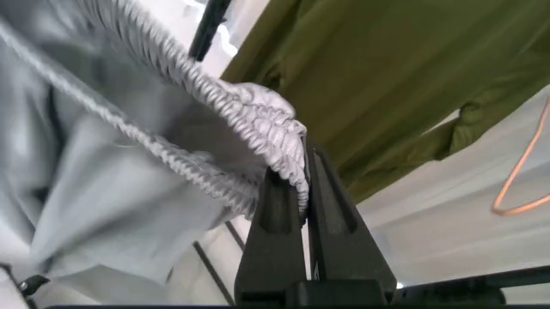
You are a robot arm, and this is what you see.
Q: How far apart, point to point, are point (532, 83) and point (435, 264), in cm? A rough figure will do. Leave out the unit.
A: 93
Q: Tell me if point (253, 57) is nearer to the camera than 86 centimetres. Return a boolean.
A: True
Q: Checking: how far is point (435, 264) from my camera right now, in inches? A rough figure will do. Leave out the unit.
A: 43
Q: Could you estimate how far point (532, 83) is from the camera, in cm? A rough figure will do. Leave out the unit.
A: 40
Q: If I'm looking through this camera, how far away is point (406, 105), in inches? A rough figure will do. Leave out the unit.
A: 18
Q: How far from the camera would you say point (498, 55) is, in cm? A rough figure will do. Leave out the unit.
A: 37
